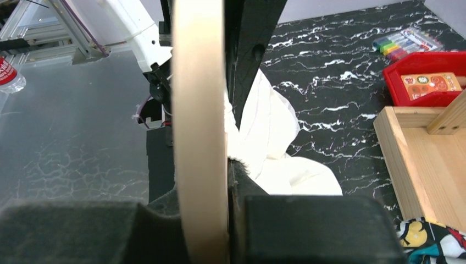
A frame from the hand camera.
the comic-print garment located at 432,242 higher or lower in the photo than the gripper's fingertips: Lower
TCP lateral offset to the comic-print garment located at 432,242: Right 28 centimetres
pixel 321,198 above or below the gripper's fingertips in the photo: Below
